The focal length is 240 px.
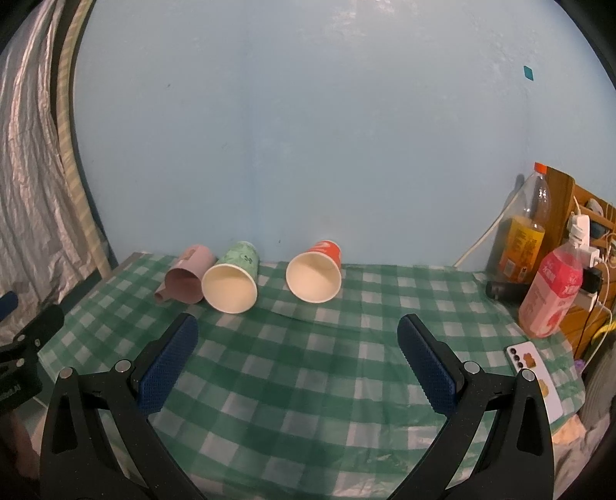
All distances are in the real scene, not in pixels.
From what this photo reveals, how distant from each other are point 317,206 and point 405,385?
0.323 meters

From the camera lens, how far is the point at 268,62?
31.0cm

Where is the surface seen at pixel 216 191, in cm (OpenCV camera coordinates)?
(-15.9, -11.3, 43.6)

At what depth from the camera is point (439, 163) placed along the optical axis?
34.7cm

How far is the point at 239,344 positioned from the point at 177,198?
1.101 feet

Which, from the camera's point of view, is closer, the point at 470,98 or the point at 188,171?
the point at 470,98

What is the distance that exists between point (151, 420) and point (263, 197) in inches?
15.68

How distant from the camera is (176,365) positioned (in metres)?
0.078

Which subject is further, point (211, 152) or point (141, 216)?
point (141, 216)

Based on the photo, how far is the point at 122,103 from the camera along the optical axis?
1.180ft

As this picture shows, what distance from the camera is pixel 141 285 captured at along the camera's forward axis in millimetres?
407

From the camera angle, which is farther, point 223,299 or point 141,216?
point 141,216

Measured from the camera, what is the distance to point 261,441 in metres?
0.181

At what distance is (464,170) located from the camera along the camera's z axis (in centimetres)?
34.1

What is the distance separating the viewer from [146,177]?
1.451 feet

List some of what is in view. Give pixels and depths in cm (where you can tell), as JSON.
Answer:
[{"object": "table", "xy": [308, 365], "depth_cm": 27.1}, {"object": "phone", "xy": [546, 391]}, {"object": "orange drink bottle", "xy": [524, 239]}, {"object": "mug", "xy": [187, 279], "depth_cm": 40.2}, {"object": "pink drink bottle", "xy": [551, 285]}]

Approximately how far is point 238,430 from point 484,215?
54.0 centimetres

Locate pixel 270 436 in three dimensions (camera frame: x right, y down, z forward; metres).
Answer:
(-0.028, 0.191, 0.187)
